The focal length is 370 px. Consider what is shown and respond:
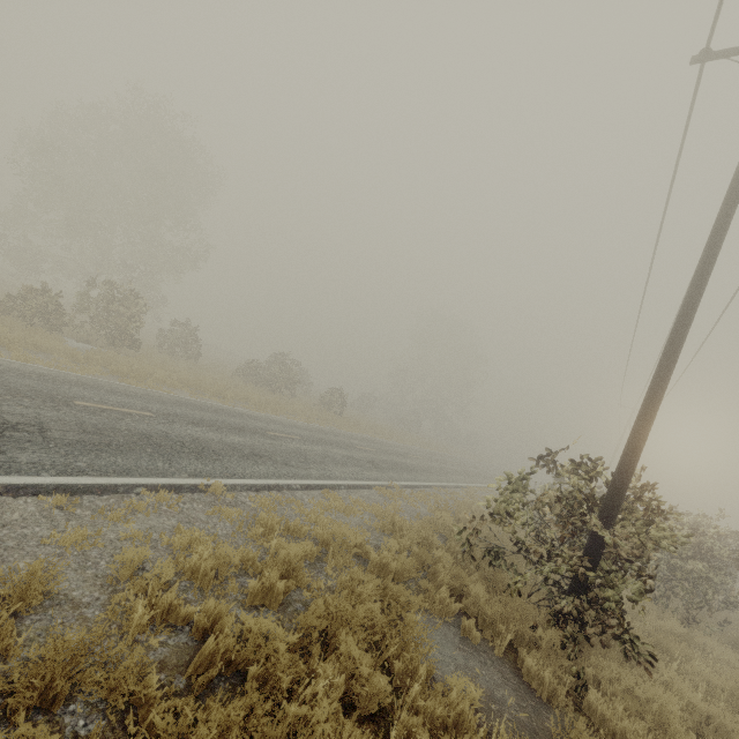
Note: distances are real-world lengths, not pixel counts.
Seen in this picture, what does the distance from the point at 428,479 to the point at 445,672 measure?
12.6 meters

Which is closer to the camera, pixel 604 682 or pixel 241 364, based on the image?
pixel 604 682

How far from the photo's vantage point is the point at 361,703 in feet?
12.5

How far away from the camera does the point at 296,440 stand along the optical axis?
44.9 ft

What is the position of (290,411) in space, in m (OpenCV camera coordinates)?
(-4.87, 2.59, 22.73)

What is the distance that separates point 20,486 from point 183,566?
7.82ft

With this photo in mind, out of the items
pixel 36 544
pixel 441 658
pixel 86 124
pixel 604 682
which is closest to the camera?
pixel 36 544

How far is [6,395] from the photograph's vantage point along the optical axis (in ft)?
23.2

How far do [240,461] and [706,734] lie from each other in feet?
31.3

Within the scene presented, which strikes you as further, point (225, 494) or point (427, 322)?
point (427, 322)

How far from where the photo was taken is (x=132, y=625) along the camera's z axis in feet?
11.4

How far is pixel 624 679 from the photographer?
19.4 feet

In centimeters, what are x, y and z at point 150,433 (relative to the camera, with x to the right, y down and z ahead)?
(-488, 143, 824)

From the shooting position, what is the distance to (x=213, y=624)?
3.84 m

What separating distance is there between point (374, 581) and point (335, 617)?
4.31 feet

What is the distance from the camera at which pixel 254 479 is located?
8.29 m

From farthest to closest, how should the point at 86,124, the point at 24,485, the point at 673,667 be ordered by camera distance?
the point at 86,124, the point at 673,667, the point at 24,485

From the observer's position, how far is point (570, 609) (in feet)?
20.1

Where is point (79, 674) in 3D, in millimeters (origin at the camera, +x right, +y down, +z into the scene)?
(-2160, 2271, 2748)

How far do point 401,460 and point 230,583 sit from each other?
15.4 metres

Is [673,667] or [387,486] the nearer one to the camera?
[673,667]

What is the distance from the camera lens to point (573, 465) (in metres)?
7.25

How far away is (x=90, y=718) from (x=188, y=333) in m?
25.4
